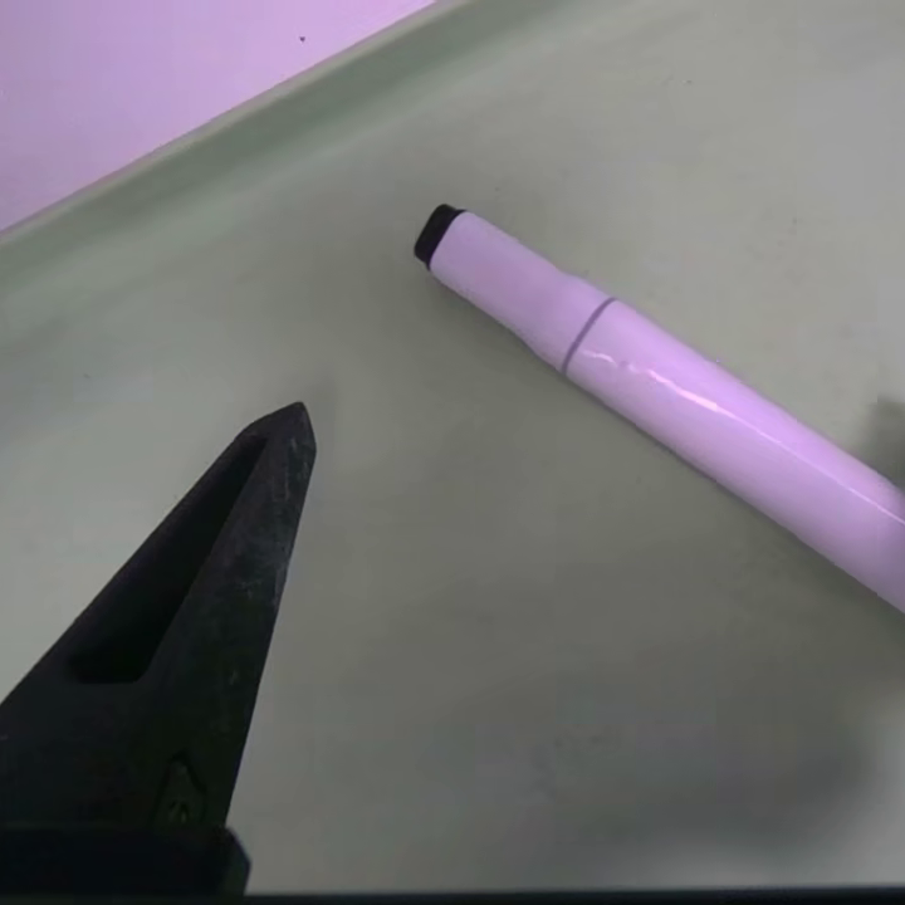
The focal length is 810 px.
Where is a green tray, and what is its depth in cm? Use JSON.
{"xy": [65, 314], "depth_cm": 18.0}
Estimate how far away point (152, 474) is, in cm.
17.2
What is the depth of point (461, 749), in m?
0.152
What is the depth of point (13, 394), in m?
0.183
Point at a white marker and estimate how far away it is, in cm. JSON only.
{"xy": [680, 404], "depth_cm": 13.1}
